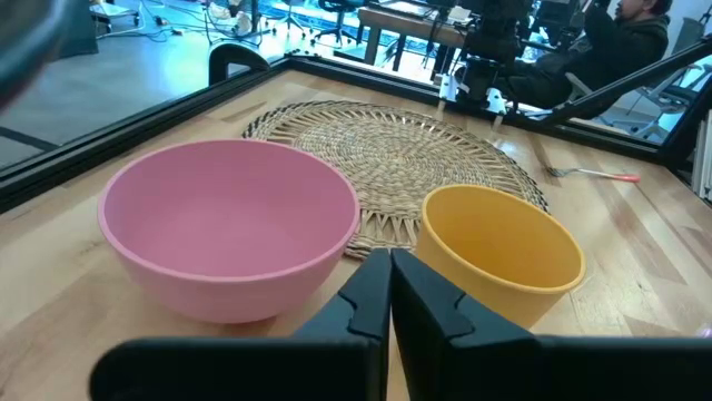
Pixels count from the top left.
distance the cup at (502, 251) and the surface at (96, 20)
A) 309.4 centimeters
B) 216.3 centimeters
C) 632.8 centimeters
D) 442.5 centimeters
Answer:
D) 442.5 centimeters
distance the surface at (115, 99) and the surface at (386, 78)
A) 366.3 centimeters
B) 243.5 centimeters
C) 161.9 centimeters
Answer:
B) 243.5 centimeters
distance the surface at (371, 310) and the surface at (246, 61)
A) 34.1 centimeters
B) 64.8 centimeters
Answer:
B) 64.8 centimeters
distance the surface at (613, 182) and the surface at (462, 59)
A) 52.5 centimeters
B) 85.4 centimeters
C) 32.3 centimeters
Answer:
C) 32.3 centimeters
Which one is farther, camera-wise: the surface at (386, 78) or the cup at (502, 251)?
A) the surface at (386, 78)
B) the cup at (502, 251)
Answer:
A) the surface at (386, 78)
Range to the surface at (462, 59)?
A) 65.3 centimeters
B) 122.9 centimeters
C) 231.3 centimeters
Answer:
A) 65.3 centimeters
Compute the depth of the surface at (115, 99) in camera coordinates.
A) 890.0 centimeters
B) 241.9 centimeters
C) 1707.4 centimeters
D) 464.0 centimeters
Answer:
B) 241.9 centimeters
